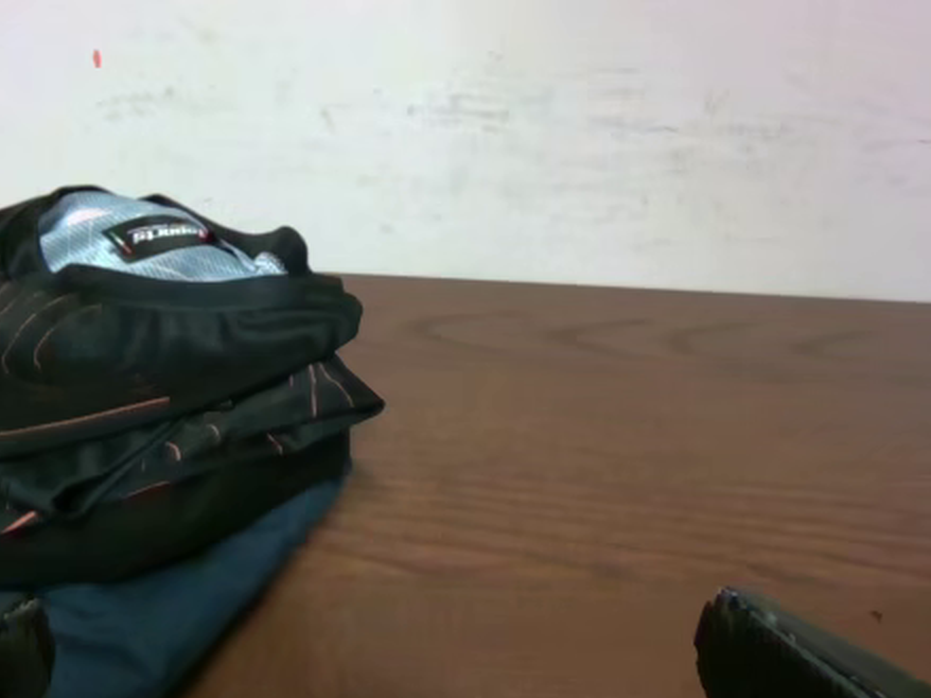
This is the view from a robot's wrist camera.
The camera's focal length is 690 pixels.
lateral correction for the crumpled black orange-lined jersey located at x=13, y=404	left 12.2 cm
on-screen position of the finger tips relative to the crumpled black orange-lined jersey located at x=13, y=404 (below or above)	below
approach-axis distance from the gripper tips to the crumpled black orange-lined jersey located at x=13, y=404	13.2 cm
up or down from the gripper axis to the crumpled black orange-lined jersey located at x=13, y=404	down
